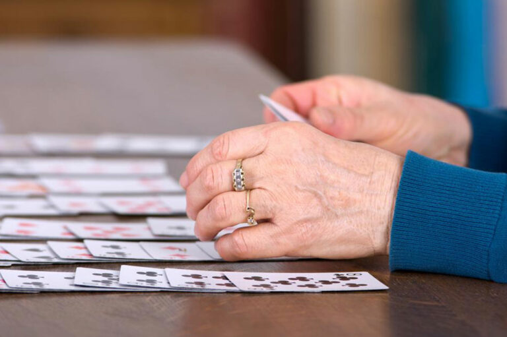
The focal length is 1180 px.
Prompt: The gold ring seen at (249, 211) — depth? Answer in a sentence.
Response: The distance between the lens and the gold ring seen at (249, 211) is 70.9 centimetres.

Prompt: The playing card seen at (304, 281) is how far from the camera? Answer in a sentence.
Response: The playing card seen at (304, 281) sits 67.3 centimetres from the camera.

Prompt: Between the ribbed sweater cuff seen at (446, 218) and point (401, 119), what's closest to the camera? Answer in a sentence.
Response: Measured from the camera, the closer of the ribbed sweater cuff seen at (446, 218) and point (401, 119) is the ribbed sweater cuff seen at (446, 218).

